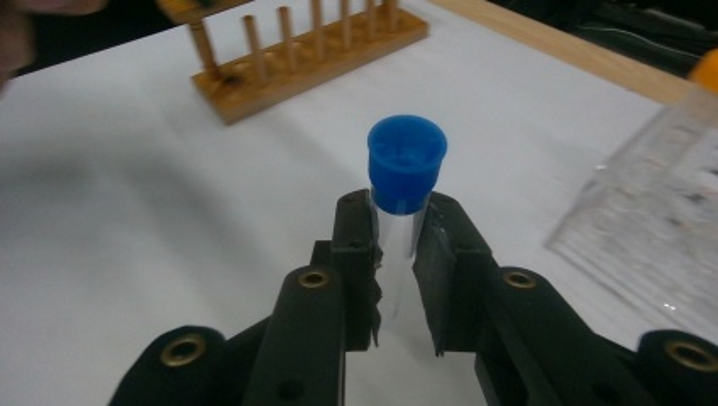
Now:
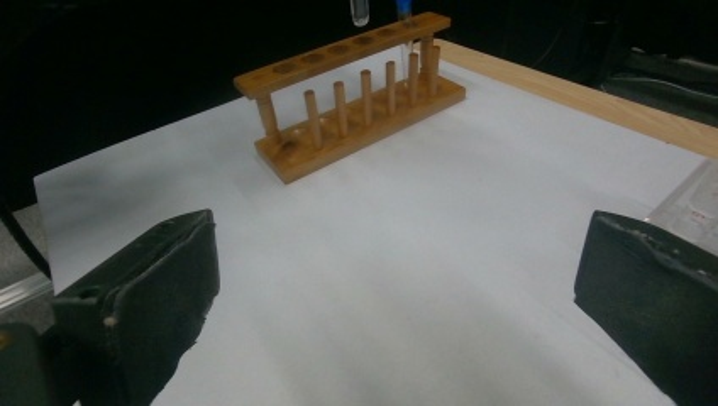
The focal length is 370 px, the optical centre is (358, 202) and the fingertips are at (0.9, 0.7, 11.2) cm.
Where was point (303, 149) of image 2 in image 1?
[246, 86]
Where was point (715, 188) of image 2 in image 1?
[671, 134]
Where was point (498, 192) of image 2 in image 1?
[455, 137]
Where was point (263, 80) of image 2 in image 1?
[193, 2]
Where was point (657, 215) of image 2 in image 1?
[612, 163]
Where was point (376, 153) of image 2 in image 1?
[330, 91]
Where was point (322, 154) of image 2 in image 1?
[268, 92]
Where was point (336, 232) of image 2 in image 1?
[279, 178]
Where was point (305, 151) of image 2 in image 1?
[248, 88]
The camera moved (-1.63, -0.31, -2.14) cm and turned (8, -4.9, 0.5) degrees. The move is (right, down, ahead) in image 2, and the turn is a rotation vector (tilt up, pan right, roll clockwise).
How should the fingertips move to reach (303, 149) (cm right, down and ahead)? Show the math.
Same point in image 1: (246, 86)
Lens distortion: small
Corrected for the turn = (246, 86) rotated by (-8, 4.9, -0.5) degrees = (282, 143)
Shift in x = 282 - 303 = -21 px
Pixels from centre = 282 - 358 = -76 px
Depth = (focal length · move right - pixels from centre · move ahead) / shift = (370 · (-1.63) - (-76) · (-2.14)) / (-21) = (-603.1 - 162.64) / (-21) = -765.74 / (-21) = 36.5 cm
Right of the camera = (x - centre x) · depth / focal length = (303 - 358) · 36.5 / 370 = -5.4 cm
Down from the camera = (y - centre y) · depth / focal length = (149 - 202) · 36.5 / 370 = -5.2 cm
Offset = (right, down, depth) - fingertips = (-5.4, -5.2, 36.5) - (0.9, 0.7, 11.2) = (-6.3, -5.9, 25.3) cm
Between the fingers? no
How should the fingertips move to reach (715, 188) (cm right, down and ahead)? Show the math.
Same point in image 1: (671, 134)
Lens distortion: small
Corrected for the turn = (671, 134) rotated by (-8, 4.9, -0.5) degrees = (723, 180)
Shift in x = 723 - 715 = 8 px, too small to triangulate
Depth ≈ 20.4 cm
Right of the camera ≈ 19.9 cm
Down from the camera ≈ -0.8 cm
Offset = (right, down, depth) - fingertips = (19.9, -0.8, 20.4) - (0.9, 0.7, 11.2) = (19.0, -1.5, 9.2) cm
Between the fingers? no
